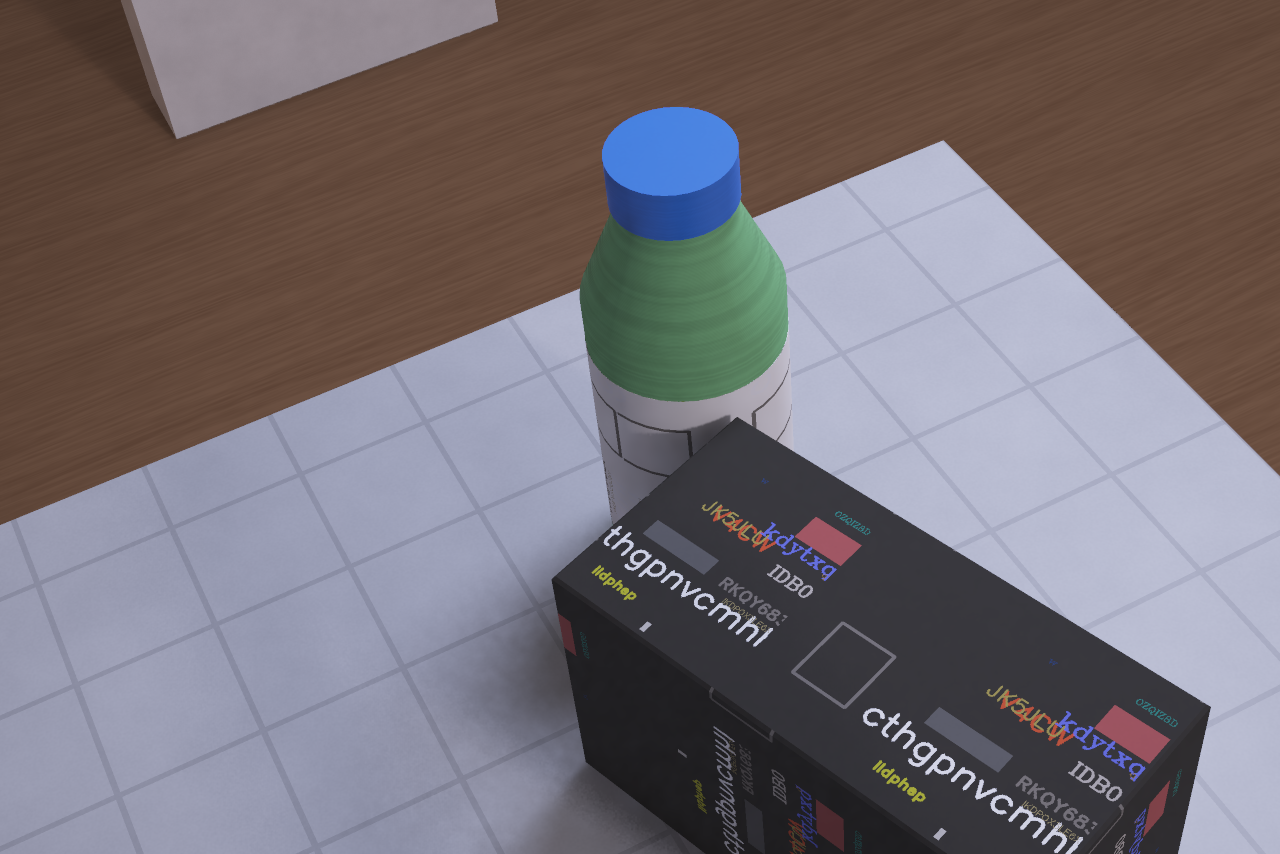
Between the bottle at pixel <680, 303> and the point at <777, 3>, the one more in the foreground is the bottle at pixel <680, 303>.
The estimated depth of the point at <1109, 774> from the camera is 0.39 meters.
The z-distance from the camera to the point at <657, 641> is 0.42 meters.
